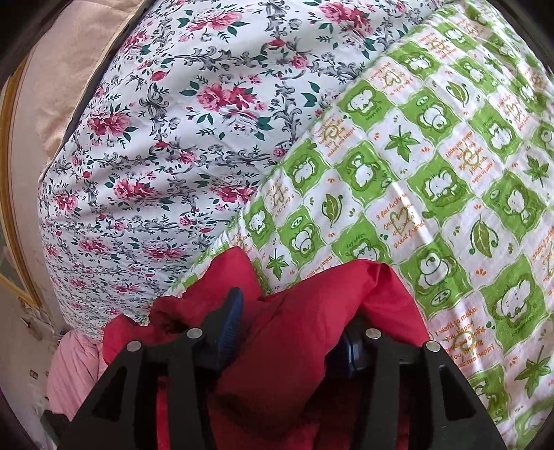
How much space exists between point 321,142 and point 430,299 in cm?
15.5

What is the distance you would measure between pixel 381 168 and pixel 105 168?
28.2 cm

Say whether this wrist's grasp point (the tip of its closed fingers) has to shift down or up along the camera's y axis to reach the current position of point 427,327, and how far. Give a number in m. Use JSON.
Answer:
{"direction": "down", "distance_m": 0.021}

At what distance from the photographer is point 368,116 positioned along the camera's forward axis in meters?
0.15

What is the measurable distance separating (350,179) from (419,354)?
0.450ft

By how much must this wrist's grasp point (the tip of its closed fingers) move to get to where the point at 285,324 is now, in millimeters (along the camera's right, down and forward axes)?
(1, 1, -44)

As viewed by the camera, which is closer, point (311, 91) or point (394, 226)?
point (394, 226)

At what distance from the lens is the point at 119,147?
0.540 feet

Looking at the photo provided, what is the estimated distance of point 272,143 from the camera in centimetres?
20.6

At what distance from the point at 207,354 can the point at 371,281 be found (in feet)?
0.27

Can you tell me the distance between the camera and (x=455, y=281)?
0.312 feet

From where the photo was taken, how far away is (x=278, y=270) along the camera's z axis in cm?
21.2

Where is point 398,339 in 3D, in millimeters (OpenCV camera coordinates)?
(57, 49, 83)

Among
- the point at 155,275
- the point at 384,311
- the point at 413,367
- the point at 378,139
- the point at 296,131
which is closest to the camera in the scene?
the point at 413,367

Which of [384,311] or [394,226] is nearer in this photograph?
[384,311]

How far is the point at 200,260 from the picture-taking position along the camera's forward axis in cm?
29.2

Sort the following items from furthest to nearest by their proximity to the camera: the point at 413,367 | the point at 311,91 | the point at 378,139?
the point at 311,91 → the point at 378,139 → the point at 413,367

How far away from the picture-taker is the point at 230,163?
212mm

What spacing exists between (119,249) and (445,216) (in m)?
0.39

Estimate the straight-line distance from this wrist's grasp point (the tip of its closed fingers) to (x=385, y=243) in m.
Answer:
0.08

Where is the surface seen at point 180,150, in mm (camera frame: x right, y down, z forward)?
(-102, -88, 187)

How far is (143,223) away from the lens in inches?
9.45

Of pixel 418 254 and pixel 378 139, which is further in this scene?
pixel 378 139

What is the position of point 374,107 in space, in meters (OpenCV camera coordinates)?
(0.079, -0.110, 0.144)

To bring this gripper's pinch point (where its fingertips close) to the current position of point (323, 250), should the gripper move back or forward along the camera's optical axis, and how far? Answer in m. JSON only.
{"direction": "forward", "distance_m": 0.049}

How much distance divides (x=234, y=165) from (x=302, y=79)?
11.5 cm

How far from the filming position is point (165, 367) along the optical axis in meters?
0.07
